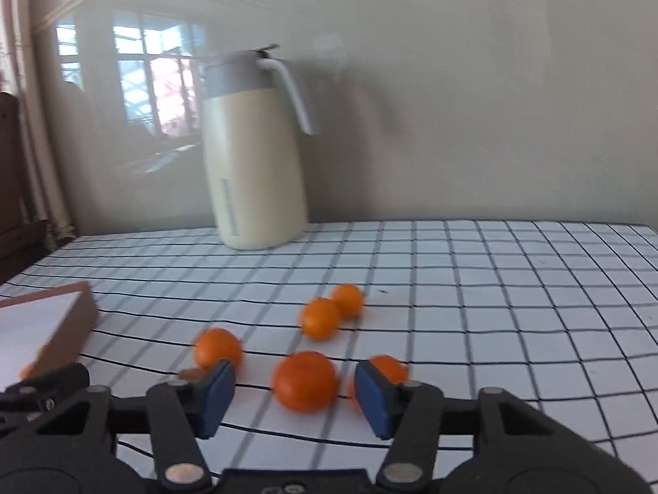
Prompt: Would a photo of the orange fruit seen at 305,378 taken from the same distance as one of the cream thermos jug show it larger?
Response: No

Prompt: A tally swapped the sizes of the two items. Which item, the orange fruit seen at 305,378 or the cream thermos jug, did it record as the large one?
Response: The orange fruit

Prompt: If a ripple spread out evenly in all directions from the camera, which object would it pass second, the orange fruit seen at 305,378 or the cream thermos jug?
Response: The cream thermos jug

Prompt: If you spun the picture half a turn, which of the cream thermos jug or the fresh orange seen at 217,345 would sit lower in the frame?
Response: The cream thermos jug

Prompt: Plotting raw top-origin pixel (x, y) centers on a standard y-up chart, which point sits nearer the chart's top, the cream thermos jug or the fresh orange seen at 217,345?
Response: The fresh orange

